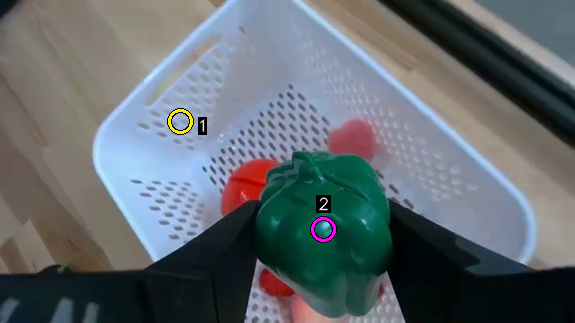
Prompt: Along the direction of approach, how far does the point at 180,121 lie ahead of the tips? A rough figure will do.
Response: 11 cm.

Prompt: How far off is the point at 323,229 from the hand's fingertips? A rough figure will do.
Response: 3 cm.

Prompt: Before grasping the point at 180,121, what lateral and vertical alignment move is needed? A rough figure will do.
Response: 9 cm to the left; 1 cm up.

